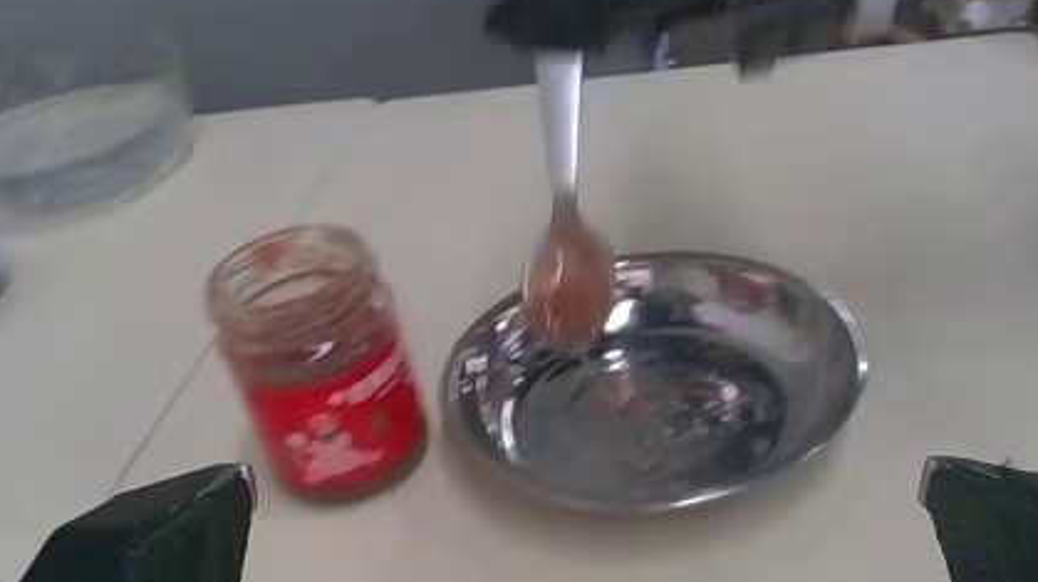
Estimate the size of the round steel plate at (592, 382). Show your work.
True span ≈ 13.8 cm
Endpoints: (444, 382), (863, 382)
Span in the image = 863 − 444 = 419 px
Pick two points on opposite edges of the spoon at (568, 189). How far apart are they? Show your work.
True span ≈ 9.0 cm
Endpoints: (568, 53), (568, 352)
Span in the image = 352 − 53 = 299 px
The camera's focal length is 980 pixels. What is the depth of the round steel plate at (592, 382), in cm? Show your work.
Distance from the camera = focal length × true span / span in the image = 980 × 13.8 / 419 = 32.3 cm
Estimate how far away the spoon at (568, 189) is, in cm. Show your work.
Distance from the camera = focal length × true span / span in the image = 980 × 9.0 / 299 = 29.5 cm
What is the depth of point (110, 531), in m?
0.076
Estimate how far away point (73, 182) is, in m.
0.577
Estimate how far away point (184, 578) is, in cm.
8.0
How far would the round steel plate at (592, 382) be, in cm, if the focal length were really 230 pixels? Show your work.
Distance from the camera = focal length × true span / span in the image = 230 × 13.8 / 419 = 7.6 cm
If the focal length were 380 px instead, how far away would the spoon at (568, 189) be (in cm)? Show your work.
Distance from the camera = focal length × true span / span in the image = 380 × 9.0 / 299 = 11.4 cm
